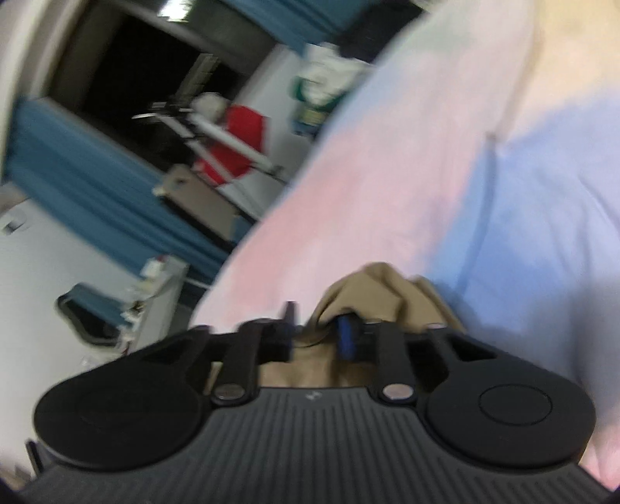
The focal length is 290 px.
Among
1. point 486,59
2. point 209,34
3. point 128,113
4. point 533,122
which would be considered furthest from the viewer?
point 128,113

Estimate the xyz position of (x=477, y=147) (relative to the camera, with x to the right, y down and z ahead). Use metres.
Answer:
(0.152, -0.086, 0.225)

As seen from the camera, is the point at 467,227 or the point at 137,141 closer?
the point at 467,227

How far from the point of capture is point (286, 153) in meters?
1.637

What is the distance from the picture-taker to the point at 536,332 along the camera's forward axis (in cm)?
12.5

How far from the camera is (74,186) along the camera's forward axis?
1.447 m

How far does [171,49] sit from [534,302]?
212.8 cm

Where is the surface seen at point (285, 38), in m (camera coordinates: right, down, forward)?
(-0.158, -1.081, 1.253)

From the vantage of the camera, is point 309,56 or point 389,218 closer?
point 389,218

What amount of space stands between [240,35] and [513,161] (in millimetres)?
1758

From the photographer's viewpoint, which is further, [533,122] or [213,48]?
[213,48]

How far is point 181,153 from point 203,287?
1.064 metres

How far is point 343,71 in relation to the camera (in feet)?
3.152

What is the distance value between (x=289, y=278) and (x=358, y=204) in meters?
0.148

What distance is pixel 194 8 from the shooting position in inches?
46.84

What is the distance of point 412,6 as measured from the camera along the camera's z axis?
2.683 feet

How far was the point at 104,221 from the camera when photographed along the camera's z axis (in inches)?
64.01

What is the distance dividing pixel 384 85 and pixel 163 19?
169.2 cm

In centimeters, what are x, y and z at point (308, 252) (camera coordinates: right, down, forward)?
(-0.8, 1.6, 40.0)

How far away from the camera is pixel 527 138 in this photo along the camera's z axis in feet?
0.600

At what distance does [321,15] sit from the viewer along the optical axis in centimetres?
118.0

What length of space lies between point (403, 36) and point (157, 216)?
1.755 metres

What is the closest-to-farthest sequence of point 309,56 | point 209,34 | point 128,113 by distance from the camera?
1. point 309,56
2. point 209,34
3. point 128,113
